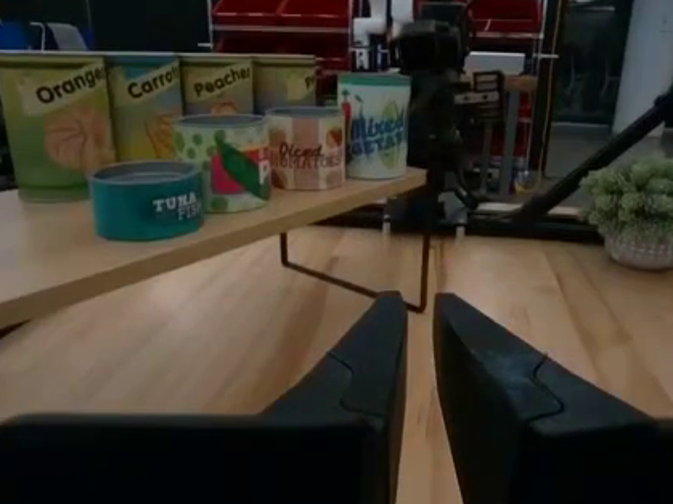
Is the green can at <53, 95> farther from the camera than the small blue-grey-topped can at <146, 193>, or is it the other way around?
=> The green can is the farther one.
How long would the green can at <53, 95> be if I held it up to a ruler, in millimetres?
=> That's around 97 millimetres.
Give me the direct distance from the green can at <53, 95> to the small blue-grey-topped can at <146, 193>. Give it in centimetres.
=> 12.0 centimetres
